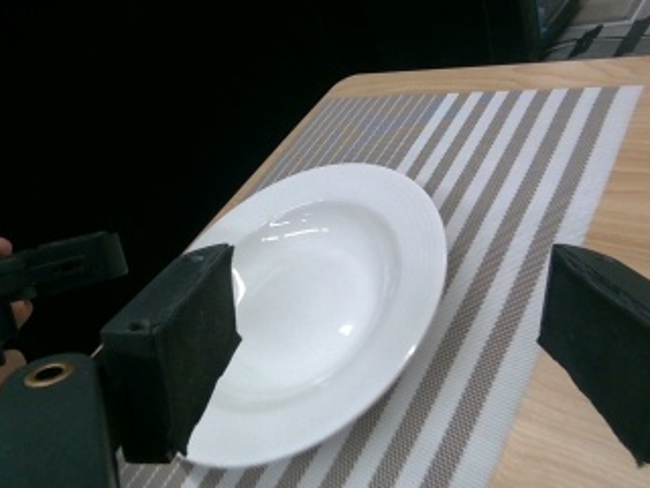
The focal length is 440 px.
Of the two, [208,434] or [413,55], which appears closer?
[208,434]

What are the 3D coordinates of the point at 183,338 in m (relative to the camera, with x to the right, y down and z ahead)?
(-0.023, 0.016, 0.075)

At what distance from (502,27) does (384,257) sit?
1.239 meters

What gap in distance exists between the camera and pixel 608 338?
72 mm

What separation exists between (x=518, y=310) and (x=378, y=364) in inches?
3.20

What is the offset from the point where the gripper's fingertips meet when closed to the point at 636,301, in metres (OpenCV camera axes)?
(0.034, 0.003, -0.045)

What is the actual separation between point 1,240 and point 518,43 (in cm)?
138.8

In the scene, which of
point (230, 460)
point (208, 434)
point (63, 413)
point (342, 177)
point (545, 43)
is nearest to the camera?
point (63, 413)

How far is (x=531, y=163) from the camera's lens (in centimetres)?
28.6

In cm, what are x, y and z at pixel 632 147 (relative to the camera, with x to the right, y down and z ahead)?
(18.8, -5.9, 25.6)

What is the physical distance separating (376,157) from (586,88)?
16.4cm

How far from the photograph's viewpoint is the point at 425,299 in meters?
0.215

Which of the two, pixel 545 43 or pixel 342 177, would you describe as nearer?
pixel 342 177

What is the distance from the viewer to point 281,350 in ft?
0.928

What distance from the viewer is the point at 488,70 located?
1.249 feet

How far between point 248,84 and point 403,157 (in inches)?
33.42

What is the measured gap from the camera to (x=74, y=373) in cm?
6.6

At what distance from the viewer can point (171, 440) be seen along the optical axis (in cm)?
7.2

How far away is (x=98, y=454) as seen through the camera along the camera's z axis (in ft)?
0.171

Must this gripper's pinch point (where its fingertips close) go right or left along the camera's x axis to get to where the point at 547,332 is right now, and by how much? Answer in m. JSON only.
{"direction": "right", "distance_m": 0.031}

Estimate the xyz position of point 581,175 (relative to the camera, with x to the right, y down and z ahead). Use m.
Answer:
(0.157, -0.042, 0.260)

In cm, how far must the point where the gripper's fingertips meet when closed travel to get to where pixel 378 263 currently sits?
17.4

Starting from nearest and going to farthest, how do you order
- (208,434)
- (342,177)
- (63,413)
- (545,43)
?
(63,413) → (208,434) → (342,177) → (545,43)

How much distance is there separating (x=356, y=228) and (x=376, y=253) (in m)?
0.026

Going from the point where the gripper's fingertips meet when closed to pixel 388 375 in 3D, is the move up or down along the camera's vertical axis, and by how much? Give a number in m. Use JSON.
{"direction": "down", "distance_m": 0.052}

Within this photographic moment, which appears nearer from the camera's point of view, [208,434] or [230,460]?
[230,460]

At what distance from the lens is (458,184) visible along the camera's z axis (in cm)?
30.6
